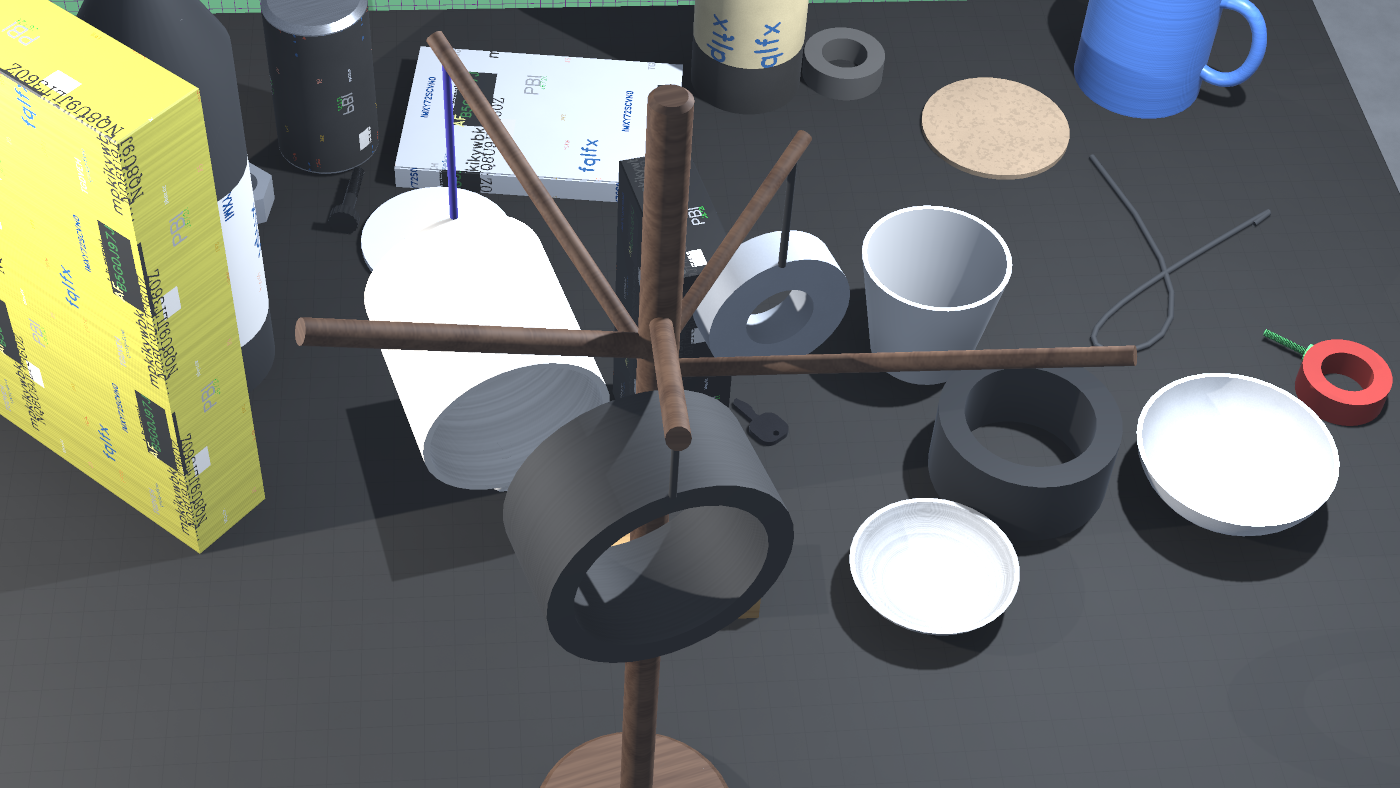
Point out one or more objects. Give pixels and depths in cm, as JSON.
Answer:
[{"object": "coaster", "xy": [995, 128], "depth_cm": 146.0}]

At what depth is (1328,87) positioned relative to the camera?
4.967 ft

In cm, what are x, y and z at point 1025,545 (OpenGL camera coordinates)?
(18.6, -8.7, -122.4)

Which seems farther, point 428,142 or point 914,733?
point 428,142

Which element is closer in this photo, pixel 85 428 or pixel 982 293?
pixel 85 428

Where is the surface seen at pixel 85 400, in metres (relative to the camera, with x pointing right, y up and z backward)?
(-0.334, -0.004, -1.161)

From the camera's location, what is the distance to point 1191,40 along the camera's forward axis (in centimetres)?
143.6

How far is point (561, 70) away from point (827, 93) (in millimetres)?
184

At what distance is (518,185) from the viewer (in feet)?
4.567

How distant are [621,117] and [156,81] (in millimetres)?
480

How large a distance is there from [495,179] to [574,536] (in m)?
0.678

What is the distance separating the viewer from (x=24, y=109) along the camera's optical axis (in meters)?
1.001

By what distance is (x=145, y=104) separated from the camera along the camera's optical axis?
0.984 m

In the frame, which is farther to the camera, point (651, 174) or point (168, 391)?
point (168, 391)

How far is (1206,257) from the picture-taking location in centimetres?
139.1

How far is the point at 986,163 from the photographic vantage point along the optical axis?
4.711 ft

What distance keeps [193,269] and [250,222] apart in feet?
0.473

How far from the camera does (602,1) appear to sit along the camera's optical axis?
1.833 metres
